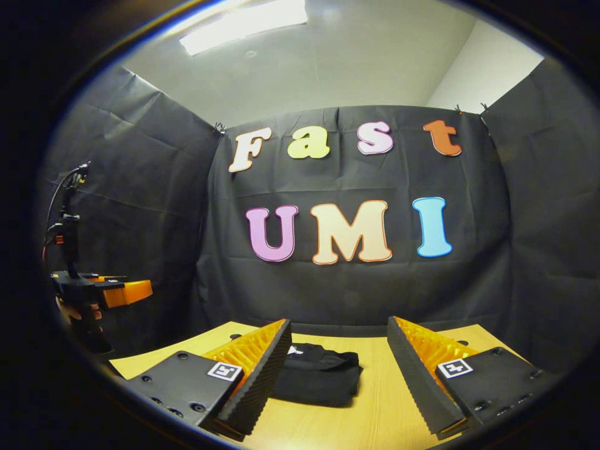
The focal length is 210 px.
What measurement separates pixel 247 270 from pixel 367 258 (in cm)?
60.5

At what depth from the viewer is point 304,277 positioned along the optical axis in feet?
3.016

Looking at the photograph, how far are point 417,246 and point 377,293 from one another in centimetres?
28.6

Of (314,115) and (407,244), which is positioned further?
(314,115)

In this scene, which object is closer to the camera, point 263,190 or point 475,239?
point 475,239

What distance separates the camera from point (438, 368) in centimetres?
4.7

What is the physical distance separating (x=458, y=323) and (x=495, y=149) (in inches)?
44.23

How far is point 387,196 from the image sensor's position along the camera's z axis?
0.858 metres

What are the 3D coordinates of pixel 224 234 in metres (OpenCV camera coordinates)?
(-0.437, 0.052, 1.128)

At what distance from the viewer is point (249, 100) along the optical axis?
195.0cm

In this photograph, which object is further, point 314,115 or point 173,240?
point 314,115

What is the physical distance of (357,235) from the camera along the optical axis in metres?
0.862

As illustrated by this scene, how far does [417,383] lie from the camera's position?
52mm

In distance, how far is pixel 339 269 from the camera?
0.868m

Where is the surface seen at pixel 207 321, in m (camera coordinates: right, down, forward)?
(-0.605, 0.646, 1.057)

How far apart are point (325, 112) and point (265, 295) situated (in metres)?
1.252

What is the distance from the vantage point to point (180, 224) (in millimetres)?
1050
